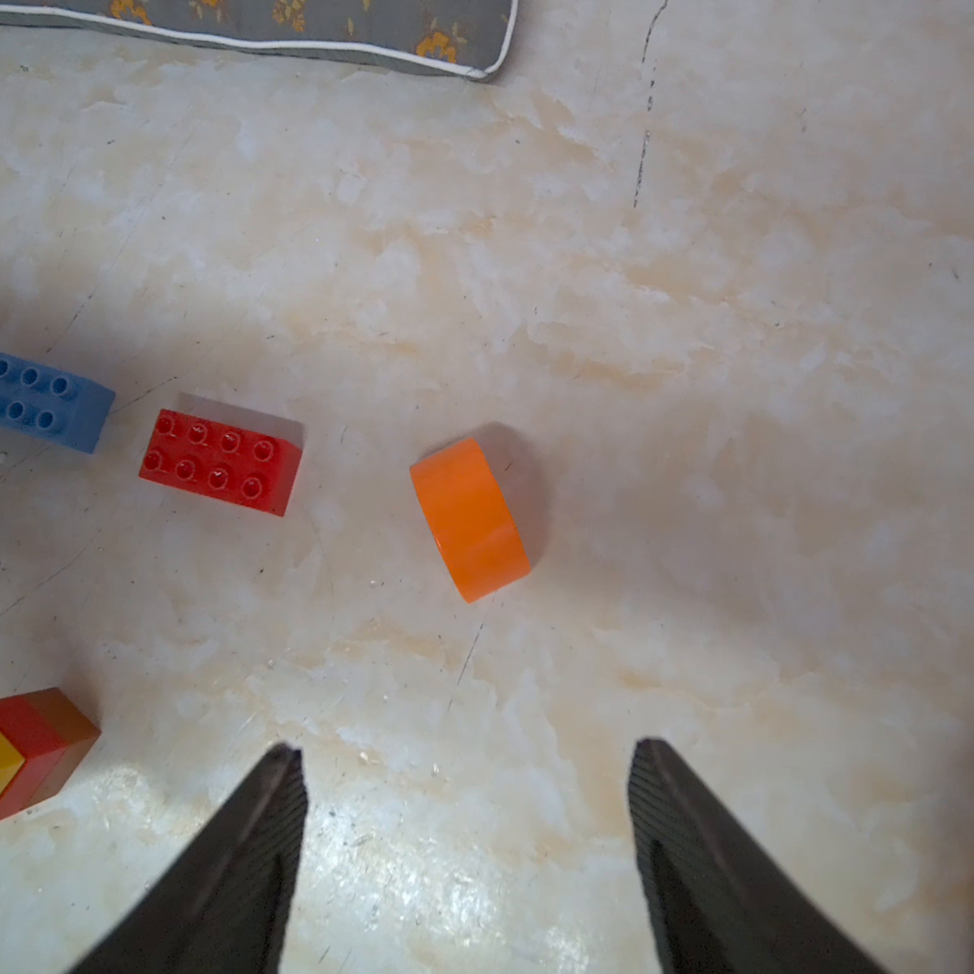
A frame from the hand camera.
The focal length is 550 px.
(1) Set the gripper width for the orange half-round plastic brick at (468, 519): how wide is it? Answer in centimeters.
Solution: 3.2 centimeters.
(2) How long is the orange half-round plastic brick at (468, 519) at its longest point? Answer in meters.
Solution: 0.060 meters.
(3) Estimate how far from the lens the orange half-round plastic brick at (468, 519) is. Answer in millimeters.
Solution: 222 millimeters.
